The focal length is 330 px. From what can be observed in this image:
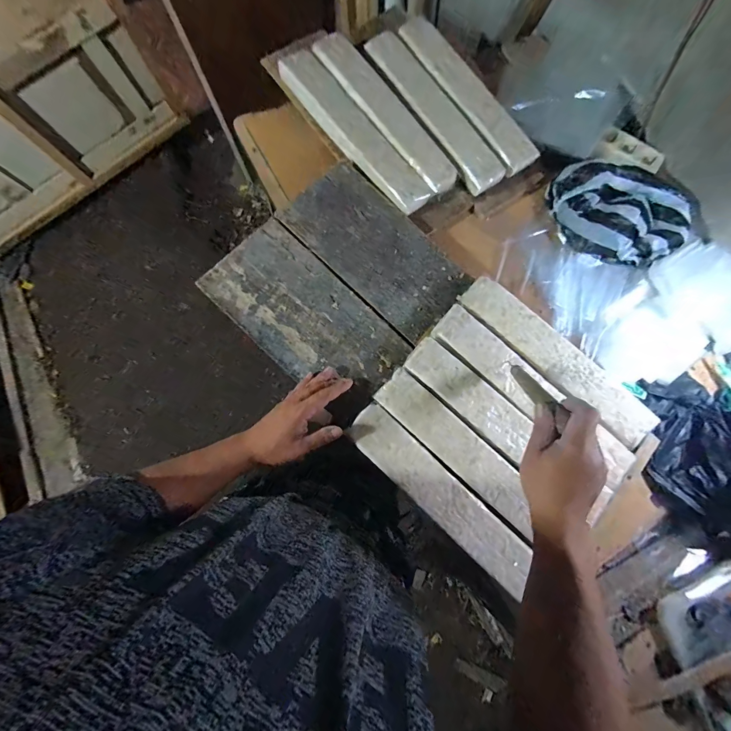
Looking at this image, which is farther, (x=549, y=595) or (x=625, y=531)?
(x=625, y=531)

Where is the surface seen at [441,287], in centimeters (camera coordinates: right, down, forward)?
(13.3, -13.7, 58.5)

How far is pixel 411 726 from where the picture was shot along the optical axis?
0.221m

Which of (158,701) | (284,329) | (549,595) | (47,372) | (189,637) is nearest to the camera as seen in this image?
(158,701)

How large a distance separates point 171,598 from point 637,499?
0.667 meters

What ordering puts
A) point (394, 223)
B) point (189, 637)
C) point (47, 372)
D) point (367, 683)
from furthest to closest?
point (47, 372) > point (394, 223) > point (367, 683) > point (189, 637)

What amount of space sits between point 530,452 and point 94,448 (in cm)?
175.1

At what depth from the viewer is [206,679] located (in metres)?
0.174

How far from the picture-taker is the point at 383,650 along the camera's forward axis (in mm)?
278

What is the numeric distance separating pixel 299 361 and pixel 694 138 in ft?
2.703

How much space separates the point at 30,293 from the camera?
1531 millimetres

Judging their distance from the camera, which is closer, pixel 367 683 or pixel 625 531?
pixel 367 683

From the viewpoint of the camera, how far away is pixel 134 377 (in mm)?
1502

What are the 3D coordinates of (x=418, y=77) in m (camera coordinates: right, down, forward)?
(0.103, -0.560, 0.647)

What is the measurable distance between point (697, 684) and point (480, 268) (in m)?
0.724

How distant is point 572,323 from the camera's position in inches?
24.36

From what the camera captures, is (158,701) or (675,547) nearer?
(158,701)

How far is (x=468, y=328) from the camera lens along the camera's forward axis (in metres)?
0.535

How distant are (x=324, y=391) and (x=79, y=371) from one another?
1500mm

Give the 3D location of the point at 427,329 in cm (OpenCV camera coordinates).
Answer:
(10.6, -6.1, 56.5)

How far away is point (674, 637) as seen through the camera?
1.674 ft

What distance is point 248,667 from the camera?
0.194 meters

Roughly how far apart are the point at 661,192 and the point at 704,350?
0.306 meters
